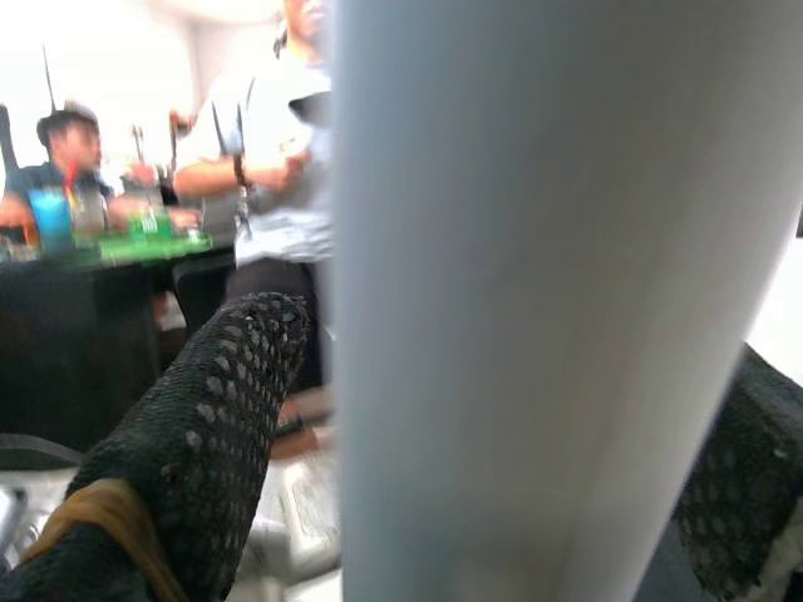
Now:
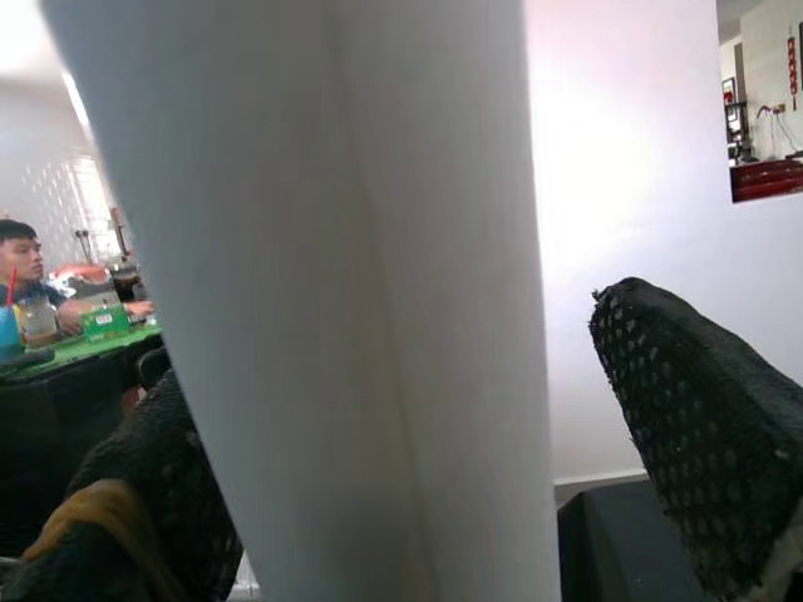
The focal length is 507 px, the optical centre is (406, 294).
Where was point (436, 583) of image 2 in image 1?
out of view
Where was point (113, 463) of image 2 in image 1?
on the gripper
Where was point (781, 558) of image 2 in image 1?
on the gripper
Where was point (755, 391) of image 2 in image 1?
on the gripper
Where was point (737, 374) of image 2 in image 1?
on the gripper
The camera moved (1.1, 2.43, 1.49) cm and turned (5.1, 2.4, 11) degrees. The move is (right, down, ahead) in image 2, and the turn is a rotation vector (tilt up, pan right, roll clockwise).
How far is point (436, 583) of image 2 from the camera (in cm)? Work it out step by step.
Same point in image 1: out of view, so can't triangulate
Depth ≈ 6.2 cm
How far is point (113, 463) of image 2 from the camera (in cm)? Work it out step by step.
Same point in image 1: it moves with the camera, so can't triangulate
Depth ≈ 6.0 cm
